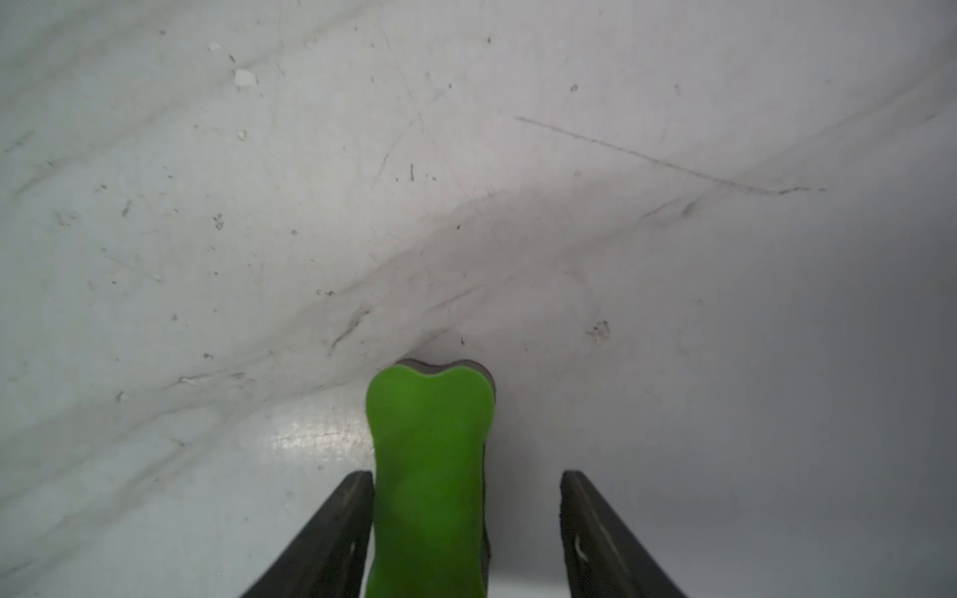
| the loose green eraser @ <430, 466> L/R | left |
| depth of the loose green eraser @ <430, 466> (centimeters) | 9 |
